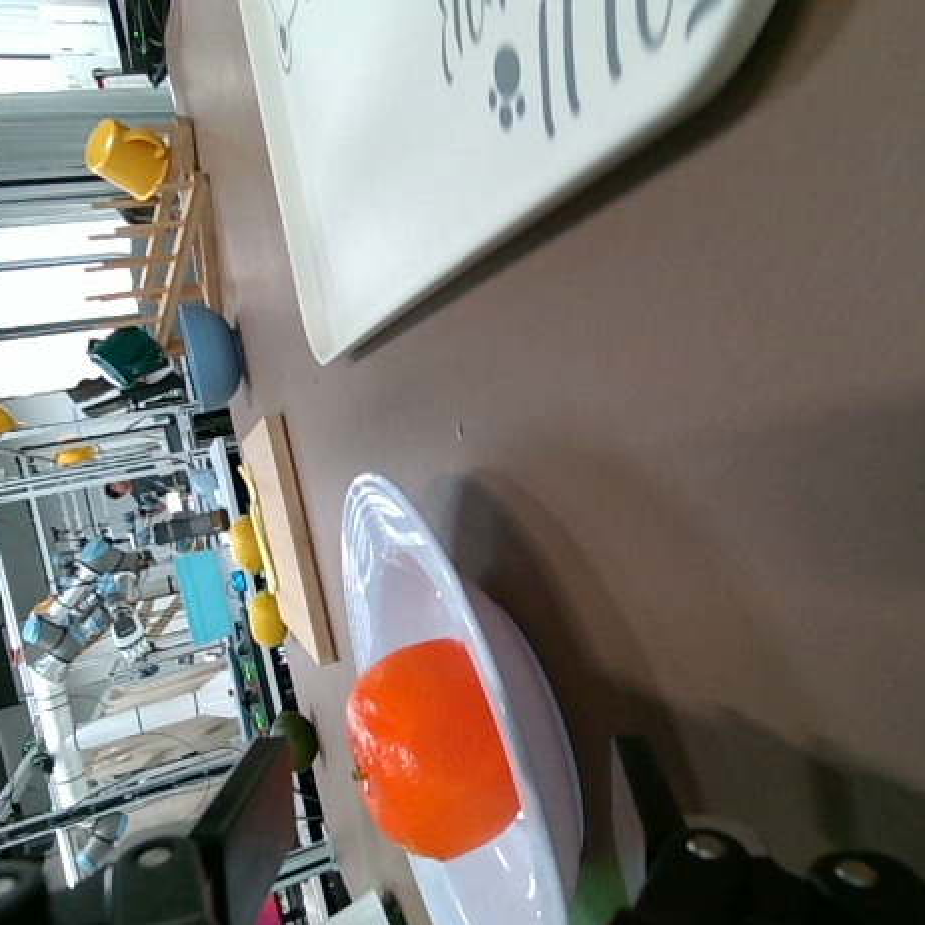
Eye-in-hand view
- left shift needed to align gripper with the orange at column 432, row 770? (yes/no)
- yes
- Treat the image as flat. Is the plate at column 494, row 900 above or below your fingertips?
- below
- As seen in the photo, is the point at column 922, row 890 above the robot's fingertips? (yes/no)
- no
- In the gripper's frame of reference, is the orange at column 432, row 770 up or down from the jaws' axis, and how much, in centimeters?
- down: 4.1 centimeters
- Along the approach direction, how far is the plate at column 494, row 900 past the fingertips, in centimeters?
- approximately 12.5 centimeters
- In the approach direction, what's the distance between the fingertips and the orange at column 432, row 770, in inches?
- approximately 3.1 inches
